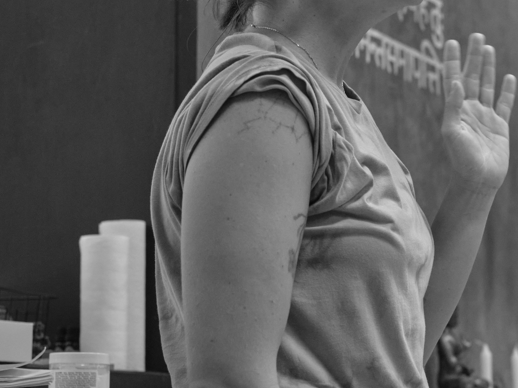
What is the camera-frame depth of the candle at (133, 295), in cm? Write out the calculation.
Edges: (128, 219), (127, 369)
Real size parallel to the image plane ≈ 23.9 cm
Apparent size = √((128 − 127)² + (369 − 219)²) = 150 px
Focal length ≈ 1740 px
Depth = focal length × real size ÷ apparent size = 1740 × 23.9 ÷ 150 = 277.2 cm
